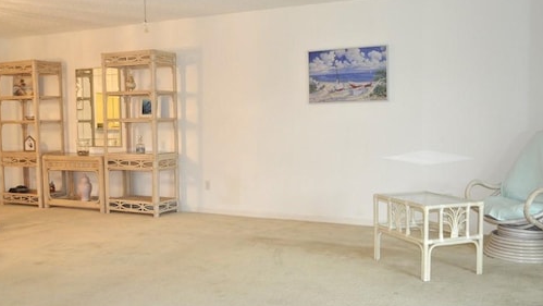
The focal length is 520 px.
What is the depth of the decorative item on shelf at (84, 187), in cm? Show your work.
Opposite edges: (84, 173), (84, 201)
Actual span ≈ 36.6 cm
Span in pixels = 201 − 173 = 28 px
Distance from the camera = focal length × actual span ÷ span in pixels = 520 × 36.6 ÷ 28 = 679.7 cm
